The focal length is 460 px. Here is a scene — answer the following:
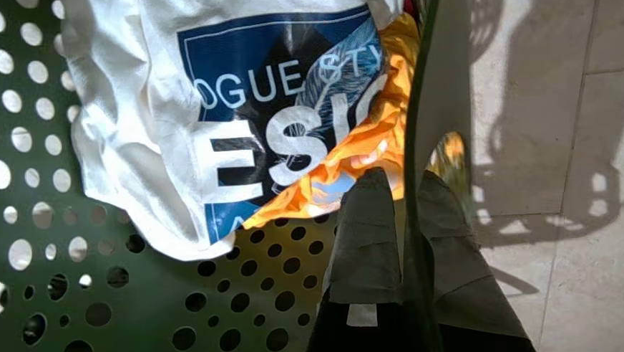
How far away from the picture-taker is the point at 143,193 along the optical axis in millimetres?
255

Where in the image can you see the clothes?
[236,97]

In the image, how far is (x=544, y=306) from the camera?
0.667 metres

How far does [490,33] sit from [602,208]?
0.279 meters

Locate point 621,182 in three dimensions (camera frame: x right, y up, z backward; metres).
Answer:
(0.342, -0.006, -0.479)

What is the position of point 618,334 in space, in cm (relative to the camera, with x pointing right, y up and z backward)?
(48.6, -25.1, -67.5)

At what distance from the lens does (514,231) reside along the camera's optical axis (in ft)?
1.867

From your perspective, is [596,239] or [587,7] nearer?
[587,7]

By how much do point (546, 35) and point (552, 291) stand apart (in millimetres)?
419

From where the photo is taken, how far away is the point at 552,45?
1.253 feet

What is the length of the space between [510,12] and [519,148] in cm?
15.3

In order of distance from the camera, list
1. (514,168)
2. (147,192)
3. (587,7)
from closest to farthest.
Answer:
(147,192) → (587,7) → (514,168)

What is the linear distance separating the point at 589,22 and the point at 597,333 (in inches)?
21.48

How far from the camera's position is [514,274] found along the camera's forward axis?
2.056 feet

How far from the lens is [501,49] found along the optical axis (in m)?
0.394

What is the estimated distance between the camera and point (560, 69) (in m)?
0.397

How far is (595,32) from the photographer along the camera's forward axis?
0.367 m

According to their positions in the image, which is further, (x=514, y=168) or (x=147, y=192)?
(x=514, y=168)
